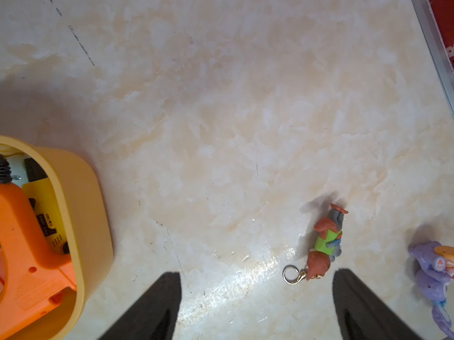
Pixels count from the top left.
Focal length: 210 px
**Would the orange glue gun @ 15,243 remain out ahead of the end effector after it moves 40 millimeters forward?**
yep

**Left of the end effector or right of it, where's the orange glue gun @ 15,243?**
left

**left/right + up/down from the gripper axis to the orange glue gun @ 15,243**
194 millimeters to the left, then 40 millimeters down

